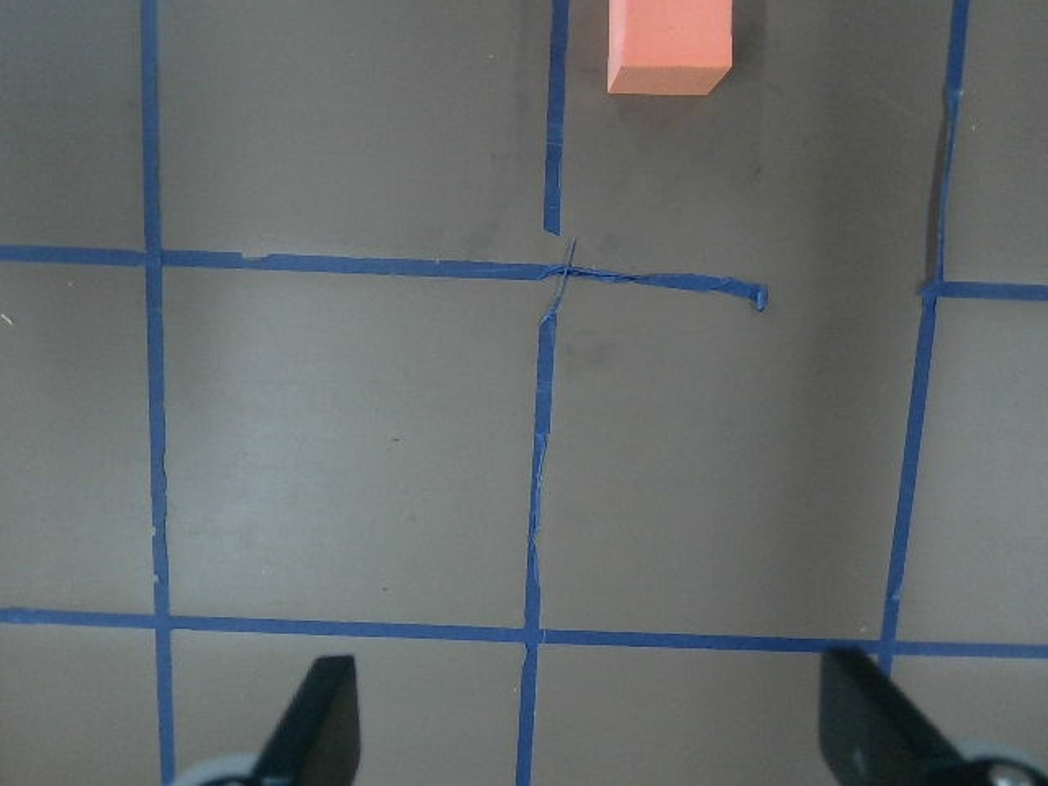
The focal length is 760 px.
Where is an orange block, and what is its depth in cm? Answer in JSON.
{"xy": [667, 43], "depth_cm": 39.4}
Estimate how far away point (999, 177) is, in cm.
46.0
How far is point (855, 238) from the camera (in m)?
0.466
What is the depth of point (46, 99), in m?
0.453
